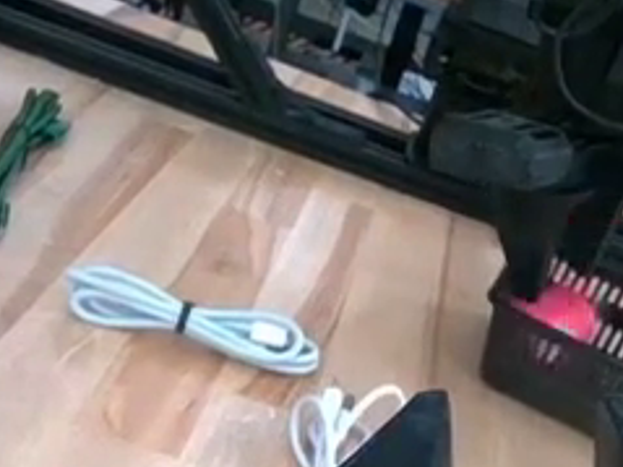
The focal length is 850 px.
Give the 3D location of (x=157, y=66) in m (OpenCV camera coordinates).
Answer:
(-0.105, -0.117, 0.641)

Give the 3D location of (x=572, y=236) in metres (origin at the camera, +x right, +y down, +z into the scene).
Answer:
(0.128, 0.001, 0.405)

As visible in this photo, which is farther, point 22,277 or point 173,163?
point 173,163

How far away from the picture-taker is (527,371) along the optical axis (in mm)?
426

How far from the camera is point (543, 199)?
1.254 feet

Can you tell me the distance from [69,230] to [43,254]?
1.10 inches

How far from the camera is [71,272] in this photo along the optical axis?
1.298 ft

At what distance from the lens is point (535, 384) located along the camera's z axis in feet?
1.403

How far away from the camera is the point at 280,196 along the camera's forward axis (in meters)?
0.560

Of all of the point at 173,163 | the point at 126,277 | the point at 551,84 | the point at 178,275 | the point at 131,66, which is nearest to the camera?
the point at 551,84

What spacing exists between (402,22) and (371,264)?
1.058 m

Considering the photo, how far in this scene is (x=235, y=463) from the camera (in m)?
0.343

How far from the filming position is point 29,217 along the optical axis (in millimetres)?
456

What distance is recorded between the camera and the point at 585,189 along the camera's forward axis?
372 millimetres

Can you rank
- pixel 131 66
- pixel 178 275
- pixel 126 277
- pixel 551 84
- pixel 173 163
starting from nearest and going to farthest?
pixel 551 84 → pixel 126 277 → pixel 178 275 → pixel 173 163 → pixel 131 66

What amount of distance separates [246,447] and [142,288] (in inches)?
3.56

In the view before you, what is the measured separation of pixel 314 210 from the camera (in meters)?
0.559

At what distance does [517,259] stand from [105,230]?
21.4cm

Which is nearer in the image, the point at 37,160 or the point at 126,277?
the point at 126,277

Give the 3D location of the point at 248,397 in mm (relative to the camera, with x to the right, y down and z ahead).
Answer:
(-26, 73, 381)

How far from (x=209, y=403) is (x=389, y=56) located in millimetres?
1217

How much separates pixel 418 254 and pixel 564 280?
0.118m
